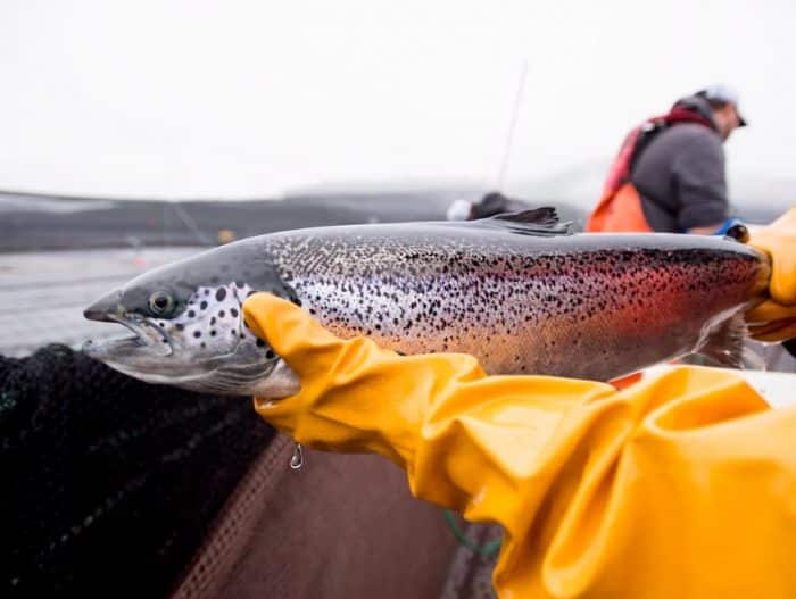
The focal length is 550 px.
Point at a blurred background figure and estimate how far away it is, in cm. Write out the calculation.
Pixel: (672, 169)
Opposite edges: (618, 231), (736, 92)
Span in pixels = √((736 − 618)² + (231 − 92)²) = 182 px
Physical span ≈ 81.2 cm
Depth = focal length × physical span ÷ span in pixels = 550 × 81.2 ÷ 182 = 245.4 cm
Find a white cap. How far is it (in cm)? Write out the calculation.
Pixel: (722, 97)
Opposite edges: (707, 86), (746, 123)
Span in pixels = √((746 − 707)² + (123 − 86)²) = 54 px
Physical span ≈ 25.0 cm
Depth = focal length × physical span ÷ span in pixels = 550 × 25.0 ÷ 54 = 254.6 cm
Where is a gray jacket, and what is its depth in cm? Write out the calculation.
Pixel: (683, 175)
Opposite edges: (674, 232), (695, 97)
Span in pixels = √((695 − 674)² + (232 − 97)²) = 137 px
Physical span ≈ 58.7 cm
Depth = focal length × physical span ÷ span in pixels = 550 × 58.7 ÷ 137 = 235.7 cm
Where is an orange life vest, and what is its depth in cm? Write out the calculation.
Pixel: (619, 181)
Opposite edges: (602, 231), (674, 106)
Span in pixels = √((674 − 602)² + (231 − 106)²) = 144 px
Physical span ≈ 67.0 cm
Depth = focal length × physical span ÷ span in pixels = 550 × 67.0 ÷ 144 = 255.9 cm
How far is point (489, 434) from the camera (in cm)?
92.7
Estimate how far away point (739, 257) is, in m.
1.593
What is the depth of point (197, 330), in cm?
120.3
